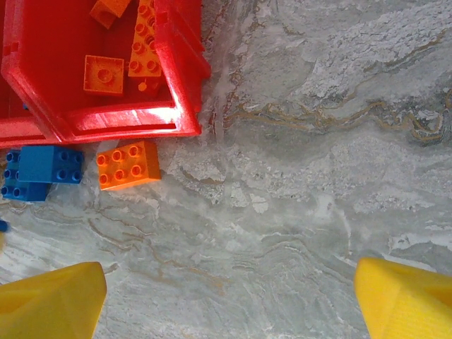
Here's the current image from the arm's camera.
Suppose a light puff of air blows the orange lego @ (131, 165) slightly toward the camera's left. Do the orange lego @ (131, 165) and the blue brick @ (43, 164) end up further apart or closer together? Closer together.
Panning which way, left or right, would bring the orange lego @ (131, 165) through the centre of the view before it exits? Left.
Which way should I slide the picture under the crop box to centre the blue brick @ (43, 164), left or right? Right.
